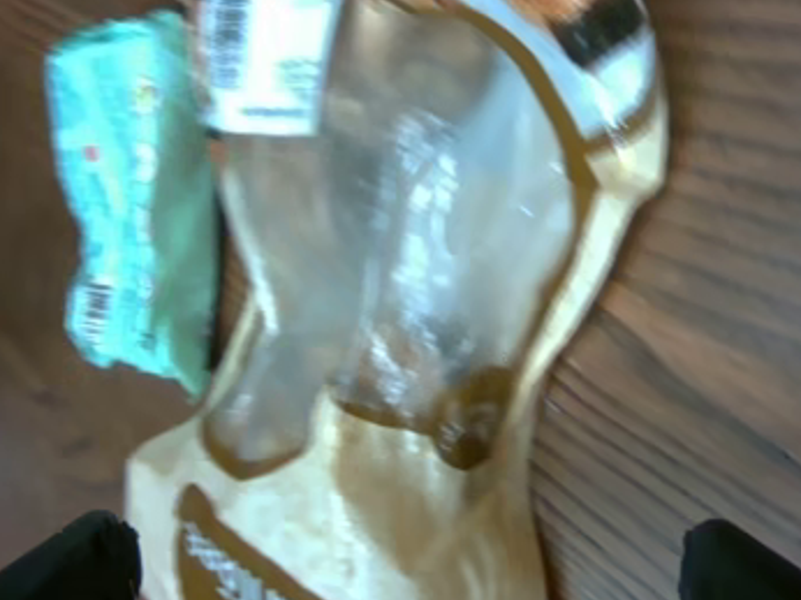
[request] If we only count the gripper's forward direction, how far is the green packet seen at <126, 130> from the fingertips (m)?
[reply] approx. 0.157 meters
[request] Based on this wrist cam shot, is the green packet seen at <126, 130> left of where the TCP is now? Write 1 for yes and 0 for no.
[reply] 1
